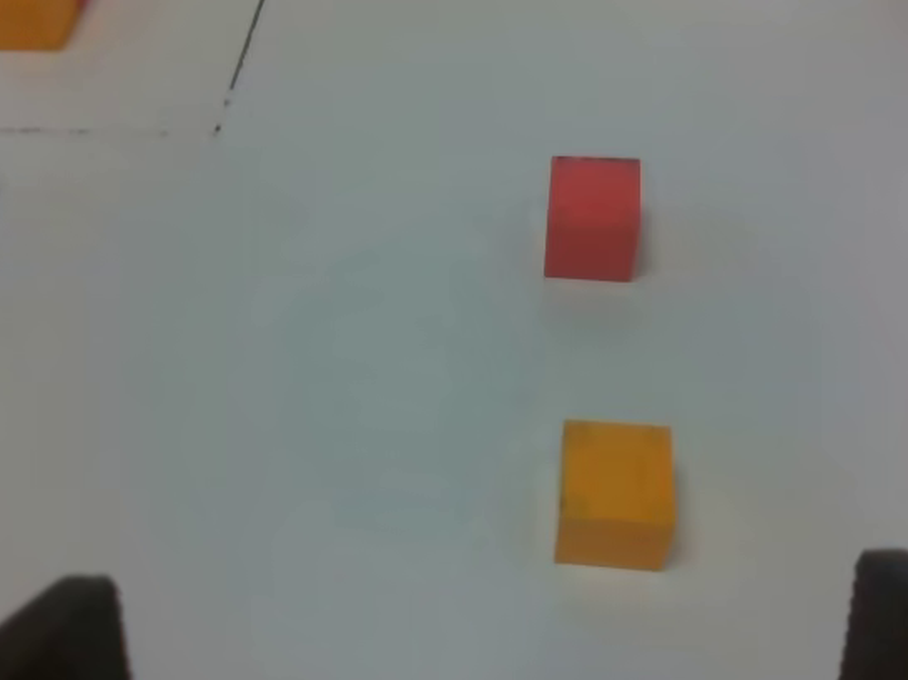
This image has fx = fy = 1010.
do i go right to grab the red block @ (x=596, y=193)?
yes
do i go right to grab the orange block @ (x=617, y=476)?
yes
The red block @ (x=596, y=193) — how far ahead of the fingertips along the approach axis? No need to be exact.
13 inches
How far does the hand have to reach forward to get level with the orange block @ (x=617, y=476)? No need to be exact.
8 inches
